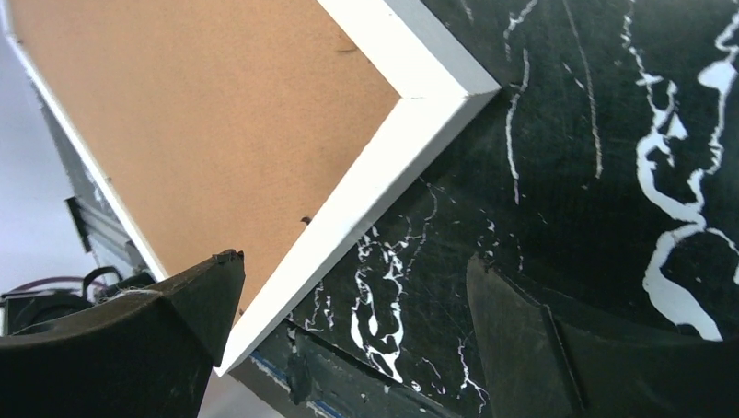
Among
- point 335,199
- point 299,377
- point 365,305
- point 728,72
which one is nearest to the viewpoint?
point 728,72

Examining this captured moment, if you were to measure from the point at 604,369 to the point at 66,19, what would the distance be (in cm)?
42.5

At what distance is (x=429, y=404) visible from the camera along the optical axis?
22.9cm

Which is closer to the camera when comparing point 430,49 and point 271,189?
point 430,49

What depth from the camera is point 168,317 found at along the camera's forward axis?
0.094 meters

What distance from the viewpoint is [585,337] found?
69mm

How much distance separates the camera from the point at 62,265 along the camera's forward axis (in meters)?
0.631

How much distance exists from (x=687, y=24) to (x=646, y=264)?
0.072 m

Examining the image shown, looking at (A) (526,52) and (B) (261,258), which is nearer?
(A) (526,52)

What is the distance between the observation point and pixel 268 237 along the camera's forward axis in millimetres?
238

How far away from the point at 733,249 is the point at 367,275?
6.09 inches

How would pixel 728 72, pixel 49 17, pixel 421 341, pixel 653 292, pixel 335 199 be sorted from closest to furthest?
pixel 728 72 < pixel 653 292 < pixel 335 199 < pixel 421 341 < pixel 49 17

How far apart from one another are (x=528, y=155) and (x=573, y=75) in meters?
0.030

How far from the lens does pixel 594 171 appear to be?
13.0 cm

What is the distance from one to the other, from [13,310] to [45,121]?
35.7cm

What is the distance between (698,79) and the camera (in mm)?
106

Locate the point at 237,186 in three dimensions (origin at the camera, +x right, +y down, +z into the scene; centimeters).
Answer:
(-7.9, -1.4, 24.1)

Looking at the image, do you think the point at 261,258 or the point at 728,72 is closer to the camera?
the point at 728,72

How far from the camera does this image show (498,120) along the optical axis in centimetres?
14.5

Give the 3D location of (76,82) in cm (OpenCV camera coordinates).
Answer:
(-26.3, -11.3, 35.7)

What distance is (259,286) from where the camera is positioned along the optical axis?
26.3 centimetres

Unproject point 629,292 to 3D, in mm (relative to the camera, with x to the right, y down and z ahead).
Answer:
(90, 29, 135)

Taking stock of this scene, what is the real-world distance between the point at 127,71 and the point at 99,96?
0.238 feet
